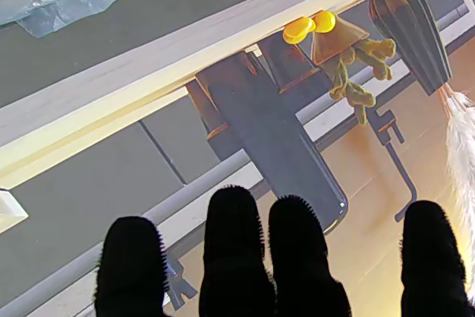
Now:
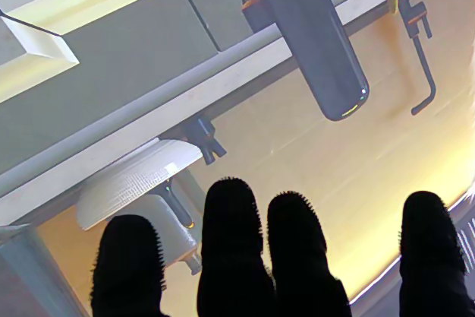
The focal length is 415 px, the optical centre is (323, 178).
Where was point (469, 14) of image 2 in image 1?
[437, 116]
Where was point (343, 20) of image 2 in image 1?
[312, 137]
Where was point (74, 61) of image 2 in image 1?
[23, 216]
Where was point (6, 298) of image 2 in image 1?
out of view
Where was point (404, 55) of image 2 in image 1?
[379, 163]
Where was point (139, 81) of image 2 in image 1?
[97, 227]
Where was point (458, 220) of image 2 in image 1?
out of view
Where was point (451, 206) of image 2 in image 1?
hidden
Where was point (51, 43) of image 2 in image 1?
out of view
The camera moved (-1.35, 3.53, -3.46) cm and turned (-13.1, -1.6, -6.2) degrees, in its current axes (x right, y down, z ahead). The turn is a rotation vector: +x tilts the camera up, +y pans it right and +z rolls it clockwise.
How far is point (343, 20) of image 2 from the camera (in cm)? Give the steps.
In image 1: (312, 137)
Lens distortion: small
With the camera's turn undone = (312, 137) rotated by (13.1, 1.6, 6.2) degrees = (333, 37)
Shift in y = 37 - 20 = 17 px
Pixels from centre = 37 - 178 = -141 px
Depth = (focal length * move down - pixels from centre * move ahead) / shift = (415 * 3.53 - (-141) * (-3.46)) / 17 = (1464.95 - 487.86) / 17 = 977.09 / 17 = 57.5 cm
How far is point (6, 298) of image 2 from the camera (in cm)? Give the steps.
In image 1: out of view, so can't triangulate
Depth ≈ 42.4 cm
